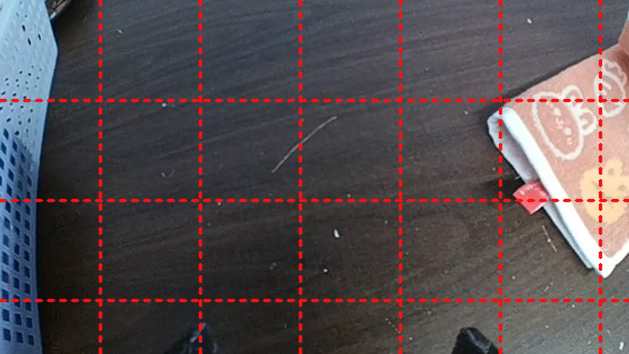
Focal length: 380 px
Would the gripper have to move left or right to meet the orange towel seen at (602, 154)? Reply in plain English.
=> Horizontally, the orange towel seen at (602, 154) is offset from the gripper to the right.
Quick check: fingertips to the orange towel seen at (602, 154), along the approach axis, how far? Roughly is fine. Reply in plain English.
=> The fingertips would draw even with the orange towel seen at (602, 154) after a forward move of 139 mm.
